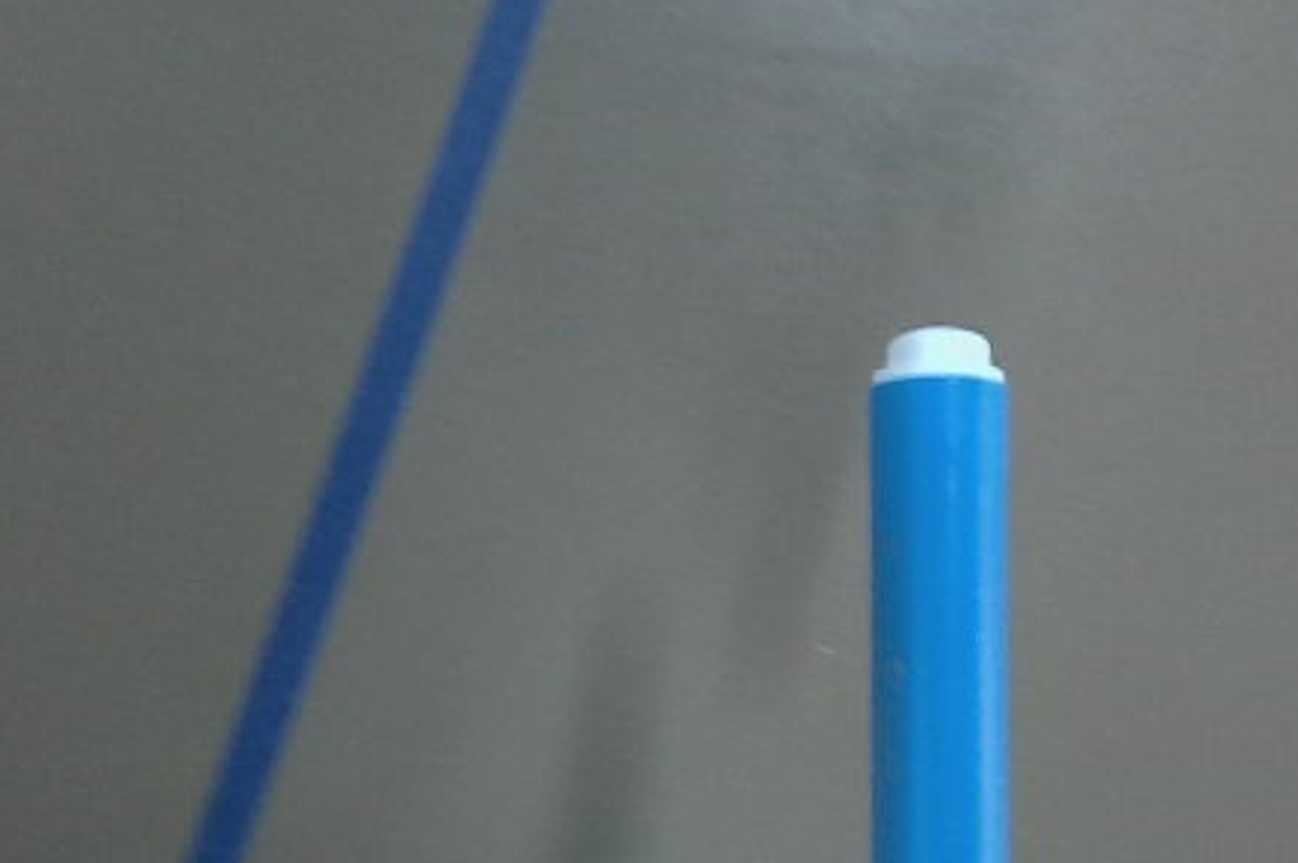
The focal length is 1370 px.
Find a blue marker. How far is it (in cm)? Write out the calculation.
Position in the image: (935, 403)
Endpoints: (872, 773), (1005, 772)
Span in pixels = sqrt((1005 - 872)^2 + (773 - 772)^2) = 133 px
Physical span: about 1.4 cm
Depth = focal length * physical span / span in pixels = 1370 * 1.4 / 133 = 14.4 cm
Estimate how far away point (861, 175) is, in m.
0.284
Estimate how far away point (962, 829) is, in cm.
14.3
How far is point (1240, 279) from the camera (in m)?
0.296
